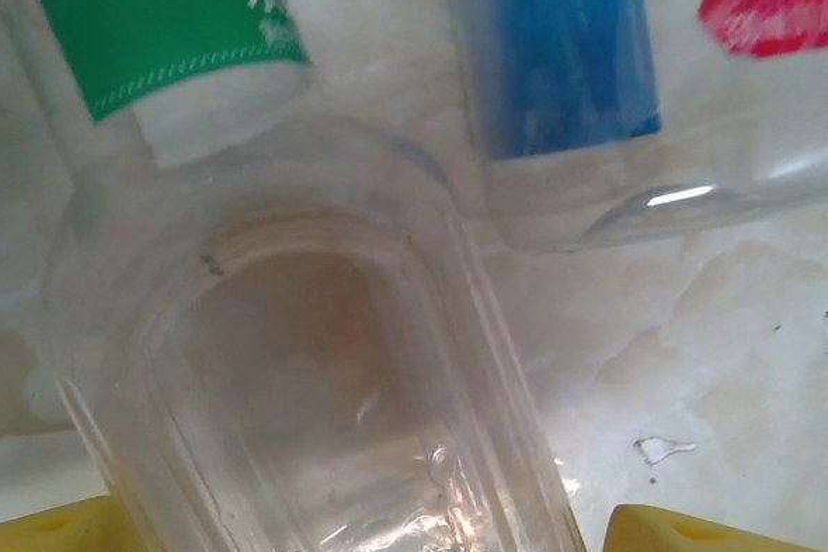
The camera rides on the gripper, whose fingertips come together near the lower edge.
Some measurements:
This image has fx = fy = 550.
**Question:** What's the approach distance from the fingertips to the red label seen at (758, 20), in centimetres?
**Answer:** ~0.8 centimeters

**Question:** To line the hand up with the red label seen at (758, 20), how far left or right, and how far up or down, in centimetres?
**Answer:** 4.7 centimeters to the right; 7.6 centimeters up

